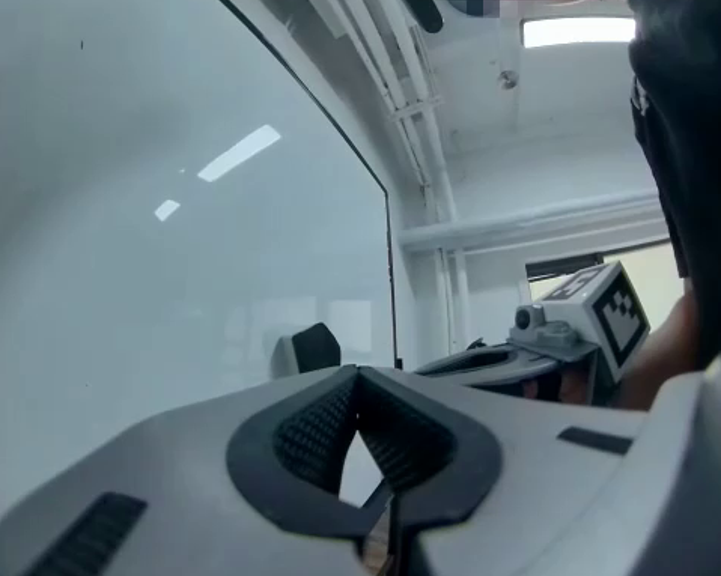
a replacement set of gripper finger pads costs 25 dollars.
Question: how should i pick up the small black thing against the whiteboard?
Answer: grip it gently by its sides and pull it straight away from the board so it doesn't drop.

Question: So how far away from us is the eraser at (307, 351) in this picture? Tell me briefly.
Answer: Roughly 292 mm.

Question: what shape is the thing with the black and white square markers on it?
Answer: a cube

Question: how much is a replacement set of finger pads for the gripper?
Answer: a replacement set costs 25 dollars.

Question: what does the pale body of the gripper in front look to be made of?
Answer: hard plastic

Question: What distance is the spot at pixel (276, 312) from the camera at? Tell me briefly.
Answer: Depth: 291 mm.

